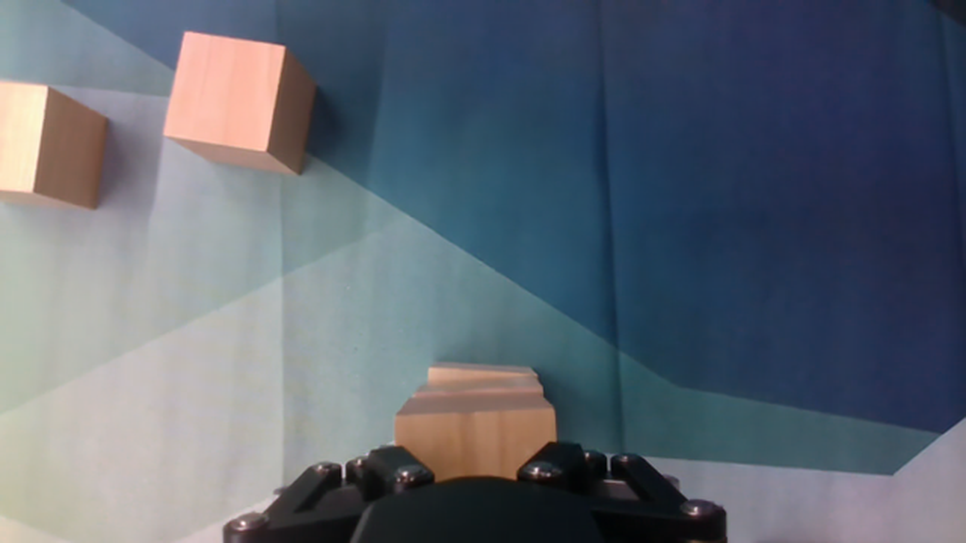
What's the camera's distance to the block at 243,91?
37.5 cm
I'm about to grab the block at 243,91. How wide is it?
7.8 cm
